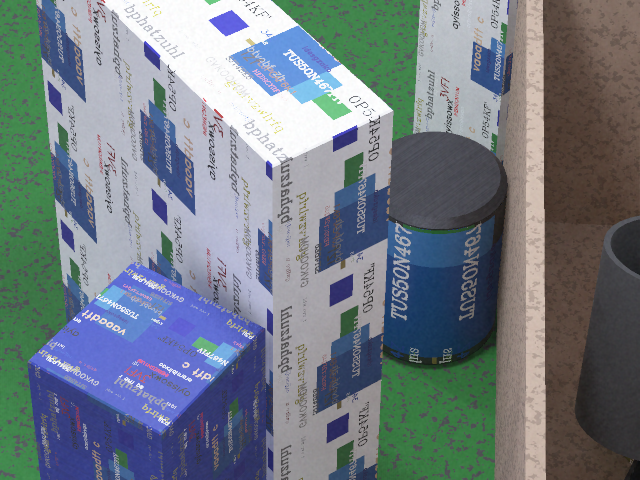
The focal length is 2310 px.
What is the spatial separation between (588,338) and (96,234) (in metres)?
0.251

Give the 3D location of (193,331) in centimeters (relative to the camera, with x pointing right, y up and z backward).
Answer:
(-5.5, -4.0, -100.2)

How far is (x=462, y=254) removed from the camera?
46.71 inches

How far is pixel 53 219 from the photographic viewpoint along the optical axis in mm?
1324

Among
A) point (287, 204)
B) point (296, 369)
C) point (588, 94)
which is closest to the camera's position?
point (287, 204)

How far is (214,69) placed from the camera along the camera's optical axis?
97.6 cm

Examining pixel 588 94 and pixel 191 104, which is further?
pixel 588 94

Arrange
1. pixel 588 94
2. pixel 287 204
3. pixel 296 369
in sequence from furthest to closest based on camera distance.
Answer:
1. pixel 588 94
2. pixel 296 369
3. pixel 287 204

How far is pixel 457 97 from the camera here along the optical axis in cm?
133.2

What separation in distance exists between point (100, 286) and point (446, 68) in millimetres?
276

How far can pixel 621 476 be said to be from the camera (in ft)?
3.902

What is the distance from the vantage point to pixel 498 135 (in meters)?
1.326

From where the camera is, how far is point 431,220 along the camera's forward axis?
3.840 feet

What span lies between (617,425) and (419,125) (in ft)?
1.230

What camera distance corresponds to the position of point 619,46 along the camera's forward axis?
123.0cm

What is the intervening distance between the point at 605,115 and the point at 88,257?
0.303m

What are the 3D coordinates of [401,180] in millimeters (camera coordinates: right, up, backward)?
(42, 31, -1190)

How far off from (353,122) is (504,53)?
13.60 inches

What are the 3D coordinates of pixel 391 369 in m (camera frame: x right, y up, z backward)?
(0.039, -0.070, -1.245)

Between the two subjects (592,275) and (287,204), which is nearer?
(287,204)

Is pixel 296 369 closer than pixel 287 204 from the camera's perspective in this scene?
No

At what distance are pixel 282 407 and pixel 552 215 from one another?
1.079ft

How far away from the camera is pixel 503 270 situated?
1221 millimetres
